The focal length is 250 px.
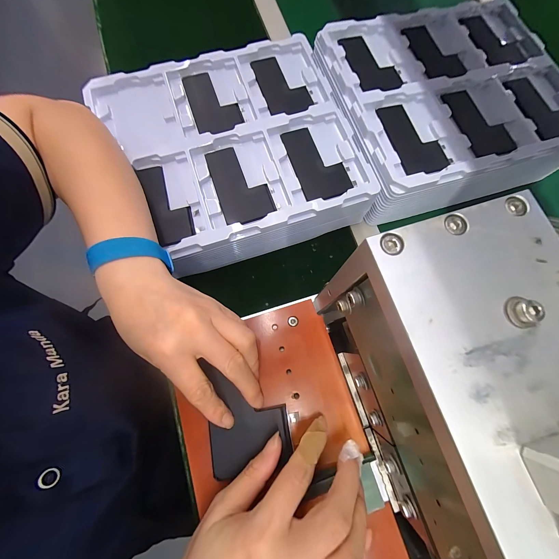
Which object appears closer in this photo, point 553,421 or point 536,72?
point 553,421

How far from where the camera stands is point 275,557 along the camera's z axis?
0.461 ft

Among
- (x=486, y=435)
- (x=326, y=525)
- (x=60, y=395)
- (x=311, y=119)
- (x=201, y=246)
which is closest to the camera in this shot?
(x=486, y=435)

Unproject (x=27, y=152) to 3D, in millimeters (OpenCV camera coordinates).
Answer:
(-218, -109, 220)

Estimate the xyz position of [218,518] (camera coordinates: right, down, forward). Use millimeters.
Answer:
(-40, 156, 165)

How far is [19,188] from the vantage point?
22.0 cm

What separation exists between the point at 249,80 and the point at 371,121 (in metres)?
0.175

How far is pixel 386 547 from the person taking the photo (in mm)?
187

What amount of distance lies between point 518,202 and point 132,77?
46.1 centimetres

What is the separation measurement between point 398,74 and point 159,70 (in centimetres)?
33.4

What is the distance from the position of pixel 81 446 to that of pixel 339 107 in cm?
44.6

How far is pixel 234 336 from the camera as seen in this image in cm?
18.4

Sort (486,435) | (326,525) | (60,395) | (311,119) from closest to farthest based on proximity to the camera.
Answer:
(486,435), (326,525), (60,395), (311,119)

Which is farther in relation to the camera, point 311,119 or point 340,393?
point 311,119

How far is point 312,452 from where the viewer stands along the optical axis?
176mm

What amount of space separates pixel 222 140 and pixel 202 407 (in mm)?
307

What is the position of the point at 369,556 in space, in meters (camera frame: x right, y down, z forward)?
(0.067, 0.205, 0.185)

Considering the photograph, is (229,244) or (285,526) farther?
(229,244)

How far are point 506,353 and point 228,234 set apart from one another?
0.252 meters

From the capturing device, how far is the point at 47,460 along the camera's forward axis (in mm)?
178

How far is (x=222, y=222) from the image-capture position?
0.965 feet

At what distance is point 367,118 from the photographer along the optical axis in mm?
322

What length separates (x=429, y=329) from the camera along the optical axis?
94 millimetres
